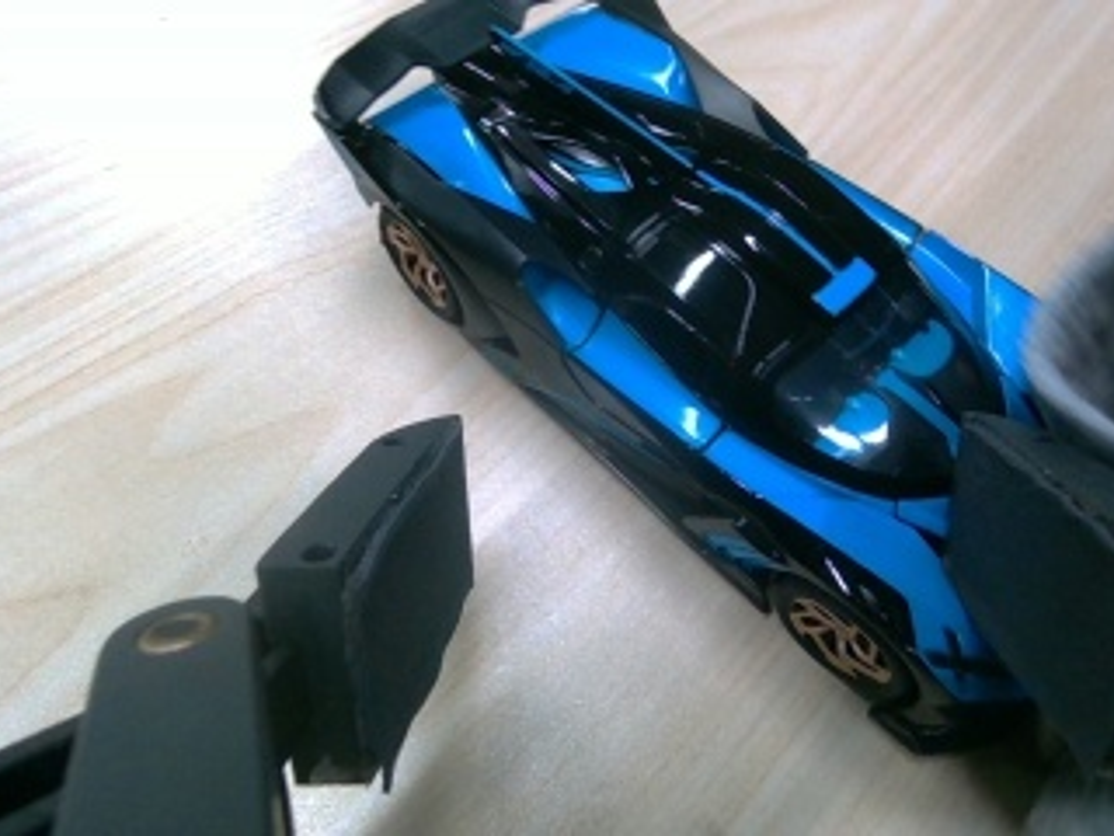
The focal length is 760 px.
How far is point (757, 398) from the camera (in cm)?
10.8
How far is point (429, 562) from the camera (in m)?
0.08
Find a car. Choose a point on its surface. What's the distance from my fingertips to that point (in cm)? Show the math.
Where the fingertips would meet: at (702, 468), depth ≈ 11.4 cm
Car: at (764, 339), depth ≈ 11.0 cm
Forward = object depth - fingertip depth = 11.0 - 11.4 = -0.4 cm
Right of the fingertips ≈ 0.9 cm
Down from the fingertips ≈ -1.9 cm
Straight-line distance = √(forward² + right² + down²) = √((-0.4)² + 0.9² + (-1.9)²) = 2.1 cm
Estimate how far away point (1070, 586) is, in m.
0.07
